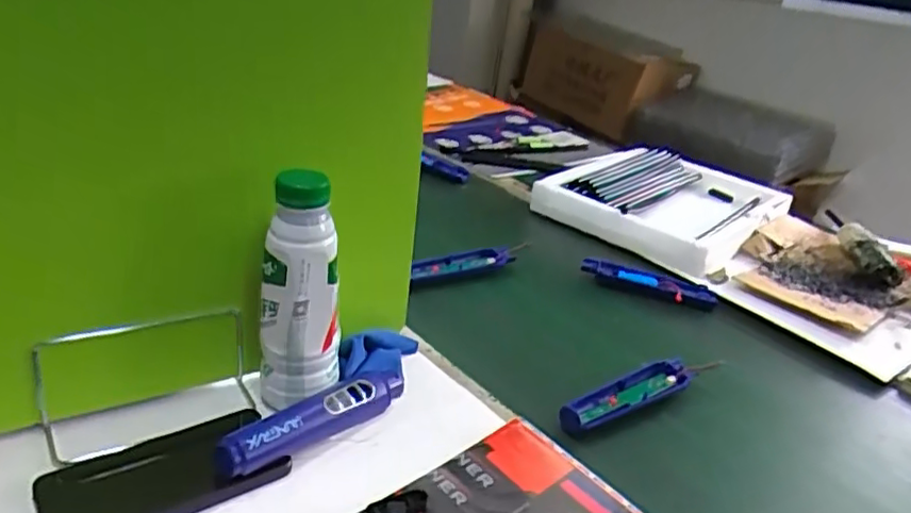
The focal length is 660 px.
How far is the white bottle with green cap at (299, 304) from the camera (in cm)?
53.4
